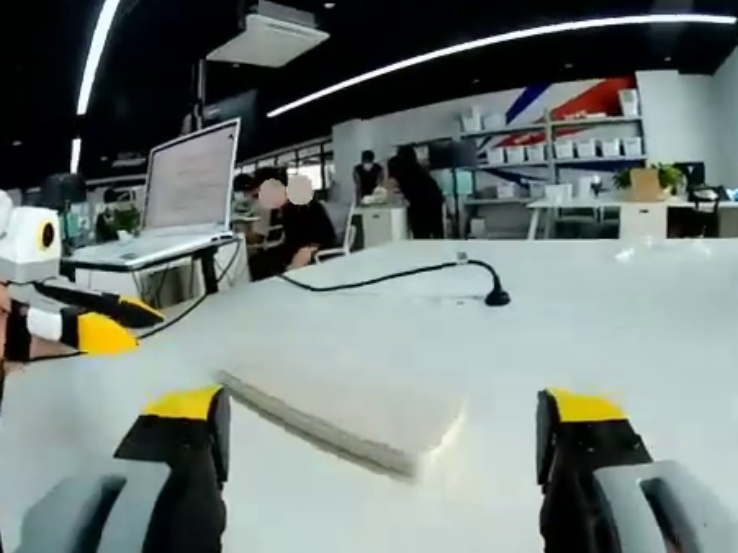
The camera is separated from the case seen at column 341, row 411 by 21.5 centimetres.
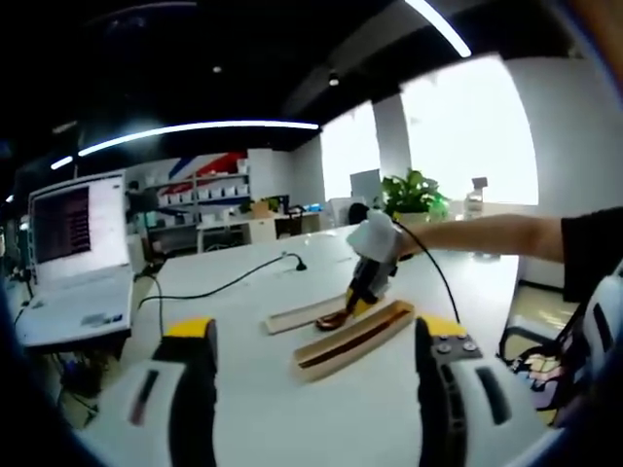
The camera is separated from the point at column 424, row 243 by 30.8 centimetres.
